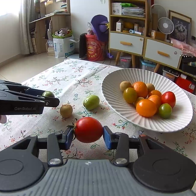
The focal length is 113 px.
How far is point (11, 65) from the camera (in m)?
1.555
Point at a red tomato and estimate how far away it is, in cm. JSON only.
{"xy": [88, 130], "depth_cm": 12.2}
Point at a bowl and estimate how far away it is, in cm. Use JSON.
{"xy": [113, 84], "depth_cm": 23.8}
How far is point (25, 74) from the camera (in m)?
1.210
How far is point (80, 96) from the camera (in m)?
0.265
